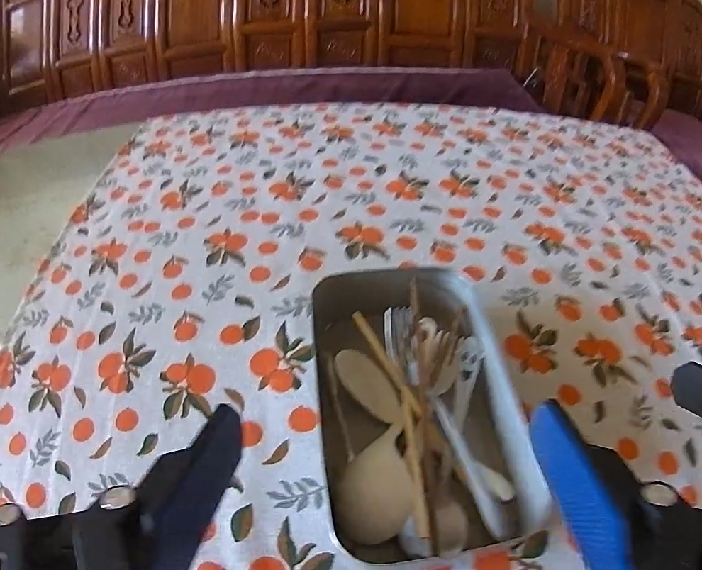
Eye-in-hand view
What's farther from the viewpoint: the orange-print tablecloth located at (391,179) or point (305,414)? The orange-print tablecloth located at (391,179).
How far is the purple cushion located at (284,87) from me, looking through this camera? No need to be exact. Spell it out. One hundred eight centimetres.
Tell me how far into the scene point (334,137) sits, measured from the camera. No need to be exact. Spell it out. Sixty-one centimetres.
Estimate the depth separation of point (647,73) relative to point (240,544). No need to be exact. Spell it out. Fifty-one centimetres.
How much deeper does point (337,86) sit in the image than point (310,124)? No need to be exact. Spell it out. Forty-three centimetres.
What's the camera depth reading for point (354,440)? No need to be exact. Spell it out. Twenty-nine centimetres.
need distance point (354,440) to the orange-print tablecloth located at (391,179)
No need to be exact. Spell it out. Thirty-four centimetres.
